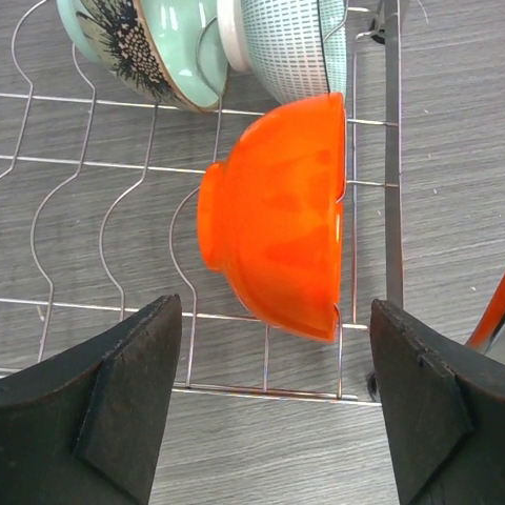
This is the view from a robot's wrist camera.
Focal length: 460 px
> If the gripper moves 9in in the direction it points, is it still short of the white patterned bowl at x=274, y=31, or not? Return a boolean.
False
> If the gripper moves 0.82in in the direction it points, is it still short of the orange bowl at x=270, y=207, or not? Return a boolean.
True
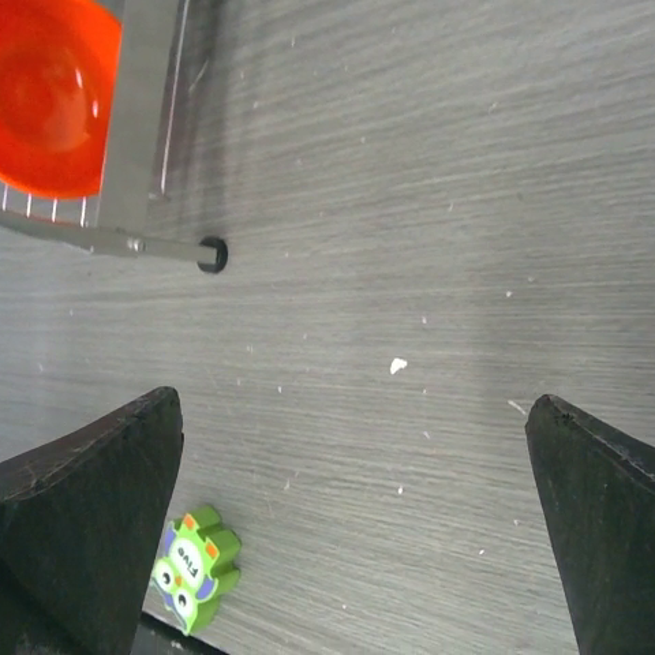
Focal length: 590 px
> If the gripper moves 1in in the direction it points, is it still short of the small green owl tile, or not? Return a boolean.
True
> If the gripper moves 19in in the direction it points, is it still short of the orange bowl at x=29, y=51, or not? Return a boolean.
False
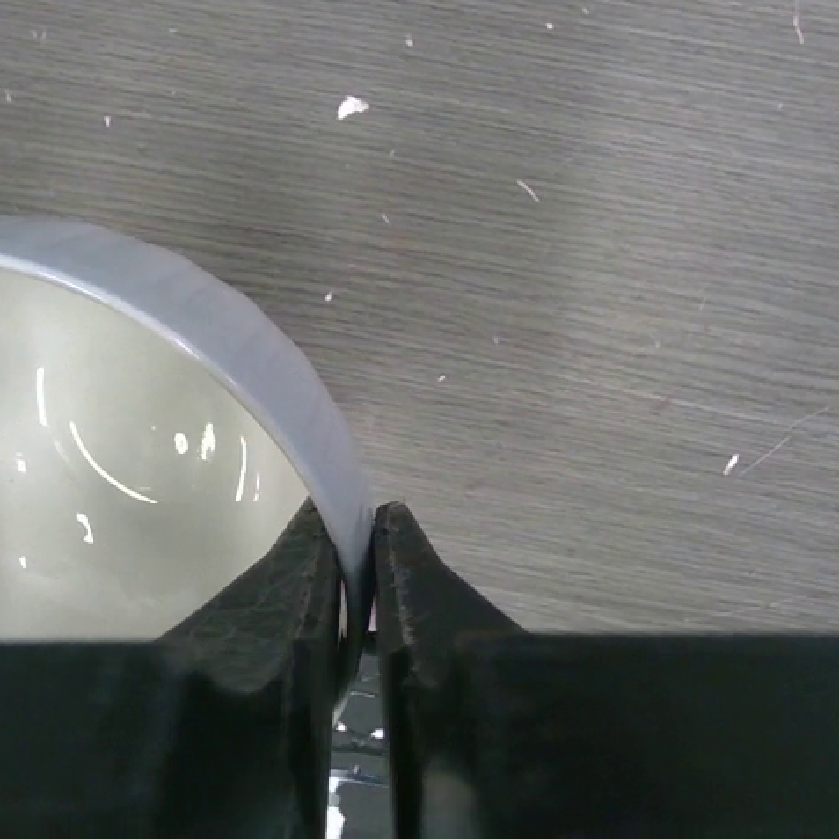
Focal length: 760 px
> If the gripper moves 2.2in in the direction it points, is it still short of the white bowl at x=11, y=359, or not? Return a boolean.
False
